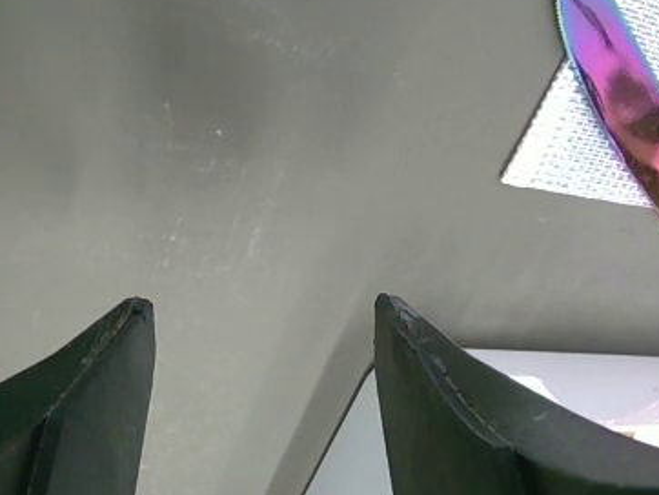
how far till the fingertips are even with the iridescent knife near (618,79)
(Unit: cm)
7.2 centimetres from the fingertips.

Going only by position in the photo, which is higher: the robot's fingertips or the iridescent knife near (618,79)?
The iridescent knife near (618,79) is higher in the photo.

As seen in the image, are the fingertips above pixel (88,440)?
Yes.

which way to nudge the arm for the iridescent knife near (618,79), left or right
right

